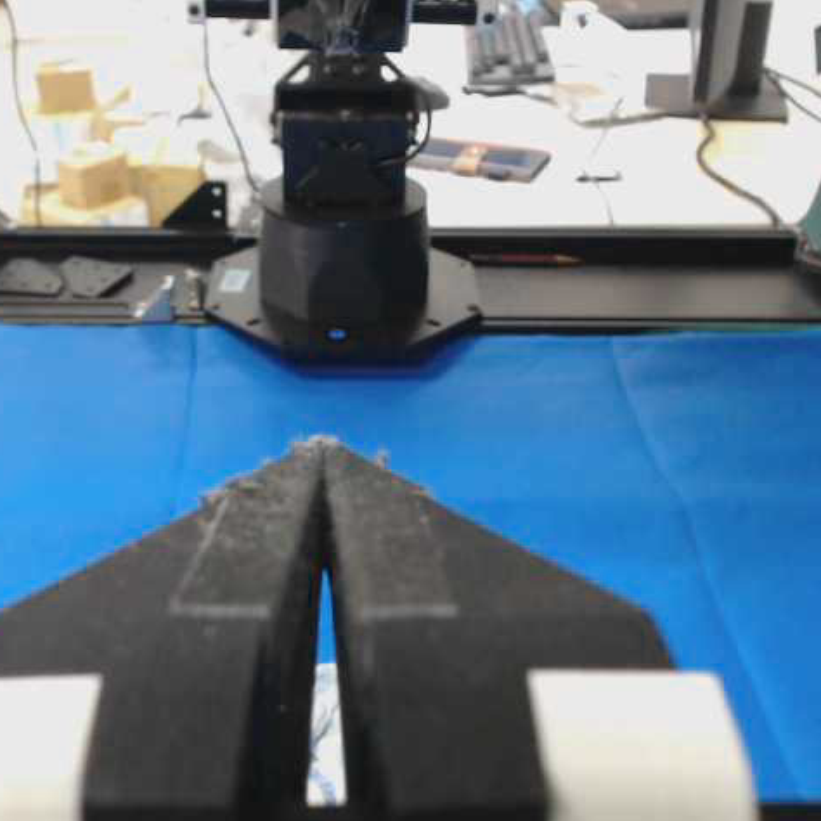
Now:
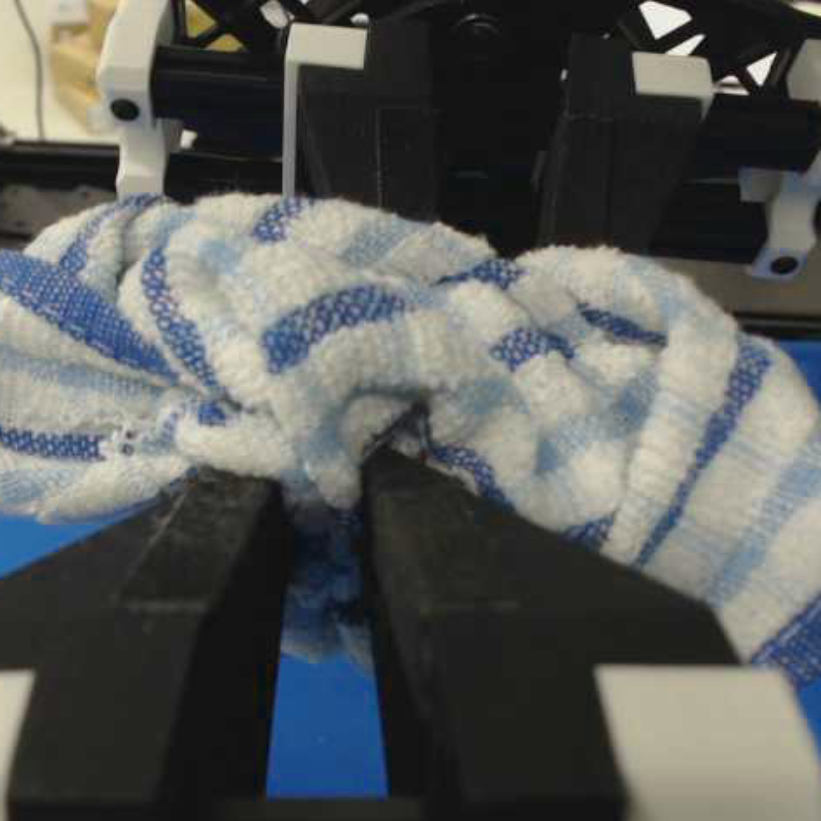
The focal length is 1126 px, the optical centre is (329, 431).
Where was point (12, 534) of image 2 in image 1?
[40, 473]
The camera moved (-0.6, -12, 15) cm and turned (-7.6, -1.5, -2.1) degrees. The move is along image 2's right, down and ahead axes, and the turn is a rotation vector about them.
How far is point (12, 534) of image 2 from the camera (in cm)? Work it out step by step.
In image 1: (40, 473)
Lens distortion: small
Corrected for the turn = (40, 473) rotated by (7.6, 1.5, 2.1) degrees = (71, 313)
Shift in y = 313 − 534 = -221 px
Pixels from centre = 313 − 431 = -118 px
Depth = (focal length × move down − pixels from centre × move ahead) ÷ shift = (1126 × (-12) − (-118) × 15) ÷ (-221) = (-13512 − (-1770)) ÷ (-221) = -11742 ÷ (-221) = 53.1 cm
